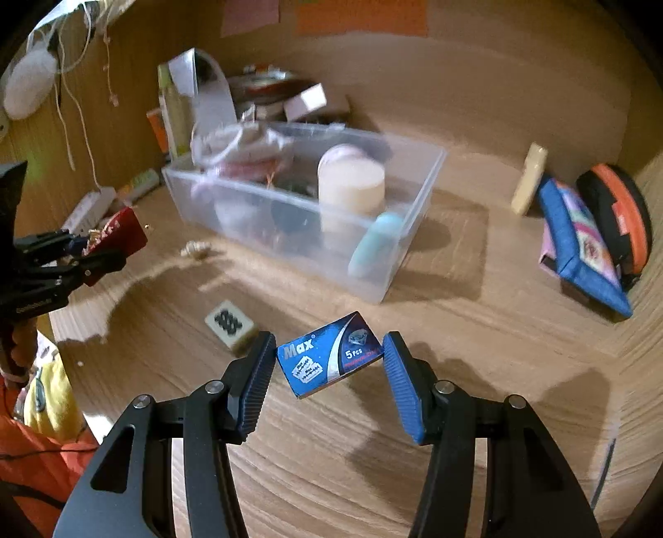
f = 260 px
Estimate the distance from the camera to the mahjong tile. 16.4 centimeters.
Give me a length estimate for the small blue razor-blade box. 4.6 centimeters.
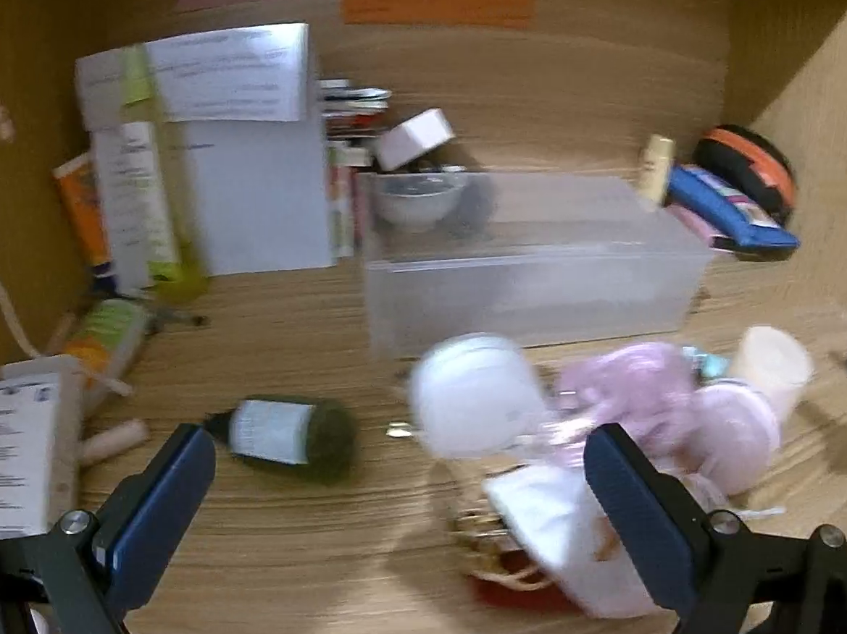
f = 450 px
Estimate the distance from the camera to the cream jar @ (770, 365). 18.0 centimeters.
